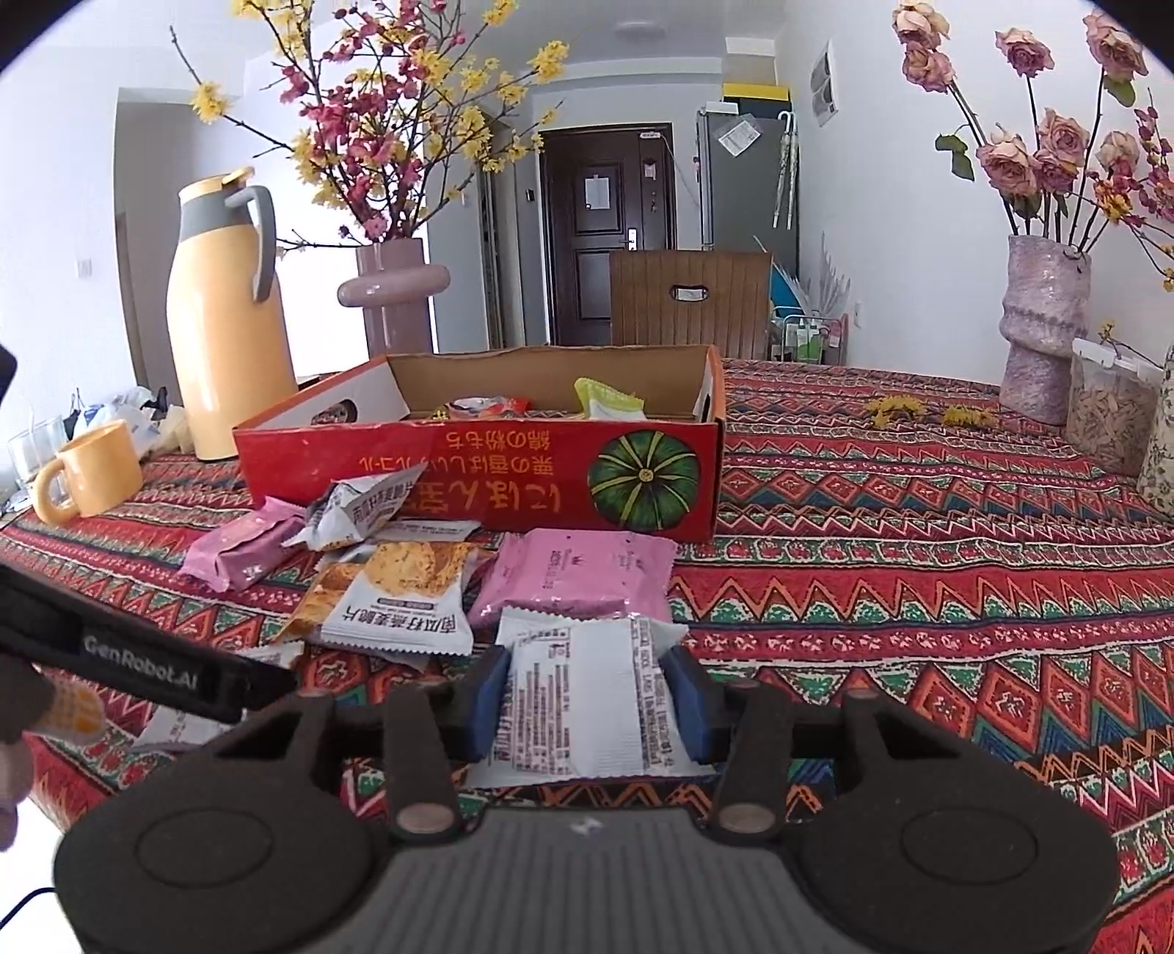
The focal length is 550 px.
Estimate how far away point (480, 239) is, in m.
3.266
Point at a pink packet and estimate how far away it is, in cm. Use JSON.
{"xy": [585, 574], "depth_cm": 23.8}
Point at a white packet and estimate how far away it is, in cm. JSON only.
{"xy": [356, 508], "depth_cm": 25.9}
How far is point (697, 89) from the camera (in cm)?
333.0
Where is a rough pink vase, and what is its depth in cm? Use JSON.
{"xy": [393, 286], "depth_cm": 58.9}
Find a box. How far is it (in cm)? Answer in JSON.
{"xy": [523, 475], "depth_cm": 29.4}
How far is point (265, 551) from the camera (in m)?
0.282
